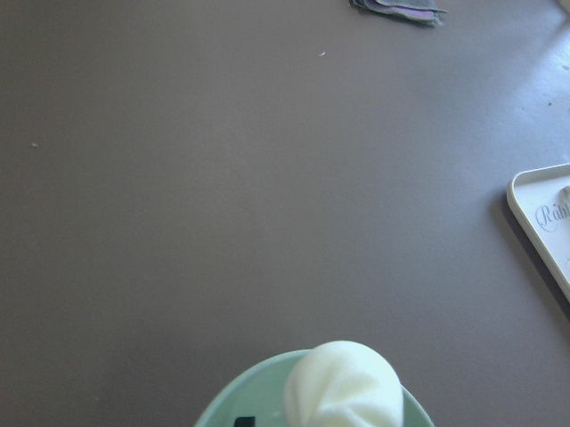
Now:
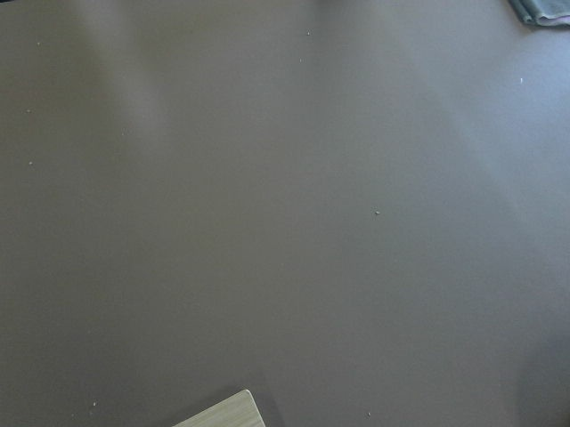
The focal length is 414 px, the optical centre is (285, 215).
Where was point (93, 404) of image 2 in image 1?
out of view
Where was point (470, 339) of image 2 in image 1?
[87, 329]
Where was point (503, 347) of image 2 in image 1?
[137, 348]
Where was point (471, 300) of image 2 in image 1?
[119, 276]
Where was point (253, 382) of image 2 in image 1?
out of view
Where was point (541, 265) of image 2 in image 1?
[251, 250]
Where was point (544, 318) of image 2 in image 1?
[225, 317]
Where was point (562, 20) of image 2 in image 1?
[396, 9]
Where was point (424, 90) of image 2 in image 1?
[187, 33]
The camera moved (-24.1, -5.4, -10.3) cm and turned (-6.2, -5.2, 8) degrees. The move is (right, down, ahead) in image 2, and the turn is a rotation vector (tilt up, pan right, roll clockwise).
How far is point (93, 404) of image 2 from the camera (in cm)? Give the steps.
In image 1: out of view, so can't triangulate
Estimated depth ≈ 29.2 cm
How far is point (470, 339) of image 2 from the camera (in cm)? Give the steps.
In image 1: (87, 329)
Lens distortion: small
With the camera's turn undone = (87, 329) rotated by (6.2, 5.2, -8) degrees = (149, 301)
Parallax in x = 149 − 470 = -321 px
Pixels from centre = 149 − 285 = -136 px
Depth = (focal length × move right − pixels from centre × move ahead) ÷ parallax = (414 × (-24.1) − (-136) × (-10.3)) ÷ (-321) = (-9977.4 − 1400.8) ÷ (-321) = -11378.2 ÷ (-321) = 35.4 cm
